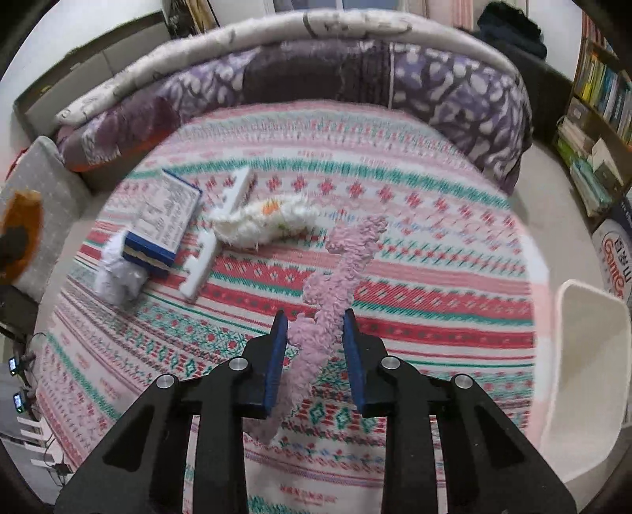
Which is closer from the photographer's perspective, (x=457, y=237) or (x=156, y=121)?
(x=457, y=237)

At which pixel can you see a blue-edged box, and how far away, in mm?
[166,222], 209 mm

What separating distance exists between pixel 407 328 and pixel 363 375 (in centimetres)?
10.6

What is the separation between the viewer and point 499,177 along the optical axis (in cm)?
31.0

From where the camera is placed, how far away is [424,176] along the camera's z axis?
23.4 centimetres

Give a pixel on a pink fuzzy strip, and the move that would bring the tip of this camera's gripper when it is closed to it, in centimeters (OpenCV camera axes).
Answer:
(336, 285), offset (0.9, -2.2, -0.1)

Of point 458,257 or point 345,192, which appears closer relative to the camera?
point 458,257

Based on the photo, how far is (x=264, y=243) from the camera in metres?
0.207

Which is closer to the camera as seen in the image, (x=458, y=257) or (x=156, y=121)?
(x=458, y=257)

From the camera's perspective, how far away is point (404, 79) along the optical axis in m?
0.299

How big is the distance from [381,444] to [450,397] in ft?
0.341

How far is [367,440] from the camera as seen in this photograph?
0.421 ft

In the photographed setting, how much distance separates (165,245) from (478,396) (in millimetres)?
252

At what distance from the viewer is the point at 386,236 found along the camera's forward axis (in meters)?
0.205

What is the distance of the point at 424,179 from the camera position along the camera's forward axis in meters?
0.232

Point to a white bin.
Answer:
(585, 356)

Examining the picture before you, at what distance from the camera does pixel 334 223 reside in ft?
0.713

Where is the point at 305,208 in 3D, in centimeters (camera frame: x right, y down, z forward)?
(-0.9, -4.1, 19.9)

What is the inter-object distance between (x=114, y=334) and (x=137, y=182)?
25.5 centimetres

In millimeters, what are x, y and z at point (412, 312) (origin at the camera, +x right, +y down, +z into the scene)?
(72, 41, 170)
